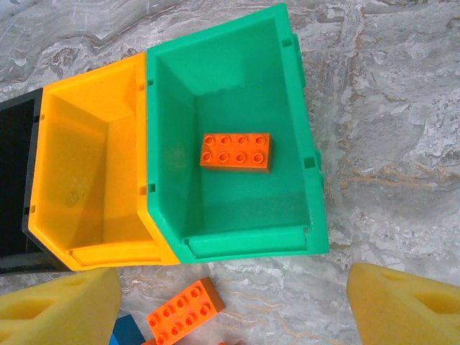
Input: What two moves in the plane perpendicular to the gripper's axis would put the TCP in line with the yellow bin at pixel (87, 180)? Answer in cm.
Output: left 15.2 cm, down 6.1 cm
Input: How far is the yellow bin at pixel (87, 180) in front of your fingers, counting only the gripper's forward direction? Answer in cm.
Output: 19.5 cm
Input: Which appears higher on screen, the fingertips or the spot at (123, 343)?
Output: the fingertips
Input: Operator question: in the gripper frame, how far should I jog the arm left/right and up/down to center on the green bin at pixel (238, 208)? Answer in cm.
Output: right 0.6 cm, down 6.8 cm
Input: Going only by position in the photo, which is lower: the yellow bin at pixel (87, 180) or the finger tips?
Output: the finger tips
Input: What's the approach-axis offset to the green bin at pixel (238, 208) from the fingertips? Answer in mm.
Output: 152 mm
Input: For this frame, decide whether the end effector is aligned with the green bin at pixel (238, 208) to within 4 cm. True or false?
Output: false
